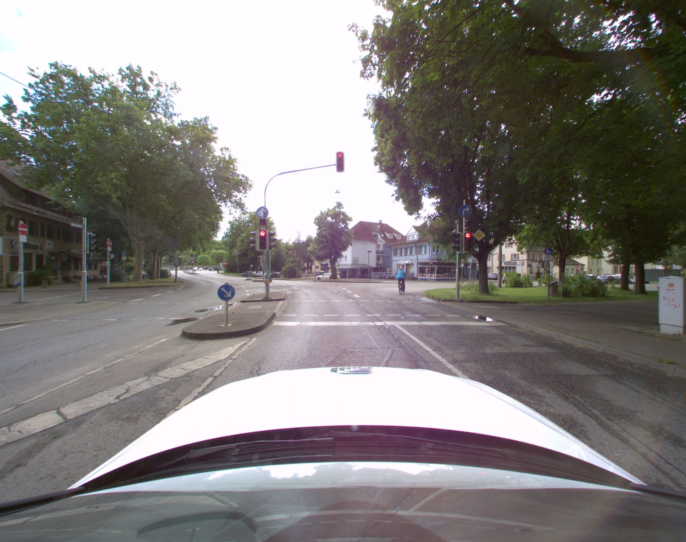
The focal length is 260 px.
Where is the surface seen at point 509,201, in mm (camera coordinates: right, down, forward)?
(7686, -3182, 12199)

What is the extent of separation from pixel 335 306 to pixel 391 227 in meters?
61.5

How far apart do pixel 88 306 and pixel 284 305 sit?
28.4 ft

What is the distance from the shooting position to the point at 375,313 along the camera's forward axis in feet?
29.7

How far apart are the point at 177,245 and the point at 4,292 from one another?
12.2m

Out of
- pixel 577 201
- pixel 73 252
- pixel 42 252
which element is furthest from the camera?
pixel 73 252

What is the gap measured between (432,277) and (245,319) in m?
43.1

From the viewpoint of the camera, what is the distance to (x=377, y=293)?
17206 millimetres

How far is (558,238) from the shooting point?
2672 centimetres

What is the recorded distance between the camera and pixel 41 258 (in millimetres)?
24939

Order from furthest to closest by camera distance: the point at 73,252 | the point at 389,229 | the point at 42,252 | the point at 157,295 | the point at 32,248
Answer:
the point at 389,229 → the point at 73,252 → the point at 42,252 → the point at 32,248 → the point at 157,295

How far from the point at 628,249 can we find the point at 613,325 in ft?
63.4

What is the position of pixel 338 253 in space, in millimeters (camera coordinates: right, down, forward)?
(-1462, -2567, 41459)

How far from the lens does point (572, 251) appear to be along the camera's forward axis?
25.9 m

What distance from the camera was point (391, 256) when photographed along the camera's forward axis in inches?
2527

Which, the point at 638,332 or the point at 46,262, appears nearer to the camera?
the point at 638,332

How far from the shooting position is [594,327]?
22.0 feet

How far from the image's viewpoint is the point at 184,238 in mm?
49203

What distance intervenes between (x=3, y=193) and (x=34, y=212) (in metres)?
2.35

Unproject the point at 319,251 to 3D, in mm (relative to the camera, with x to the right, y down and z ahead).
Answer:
(-4402, -2695, 39793)

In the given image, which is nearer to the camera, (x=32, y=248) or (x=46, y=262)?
(x=32, y=248)

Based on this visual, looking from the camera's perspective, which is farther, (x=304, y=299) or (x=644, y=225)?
(x=644, y=225)

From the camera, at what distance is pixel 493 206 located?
12.6m
